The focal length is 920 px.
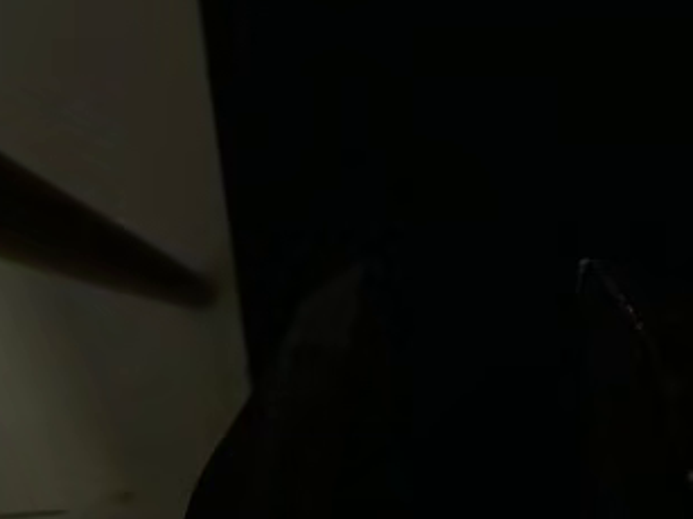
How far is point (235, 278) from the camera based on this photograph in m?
0.726

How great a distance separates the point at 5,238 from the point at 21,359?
0.359 metres

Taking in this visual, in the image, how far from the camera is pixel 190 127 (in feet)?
2.444

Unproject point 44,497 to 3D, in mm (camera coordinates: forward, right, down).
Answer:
(776, -240, 189)

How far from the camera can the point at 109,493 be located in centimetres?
76.2

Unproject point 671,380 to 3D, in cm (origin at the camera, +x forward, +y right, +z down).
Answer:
(8.2, 2.9, 1.1)

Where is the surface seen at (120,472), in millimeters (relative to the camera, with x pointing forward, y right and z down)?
(759, -176, 166)

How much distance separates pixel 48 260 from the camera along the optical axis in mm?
497

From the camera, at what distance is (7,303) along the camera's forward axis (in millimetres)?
785

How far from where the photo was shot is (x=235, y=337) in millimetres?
735

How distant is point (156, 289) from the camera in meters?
0.652

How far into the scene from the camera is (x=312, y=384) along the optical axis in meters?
0.085

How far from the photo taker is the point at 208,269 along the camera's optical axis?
28.99 inches
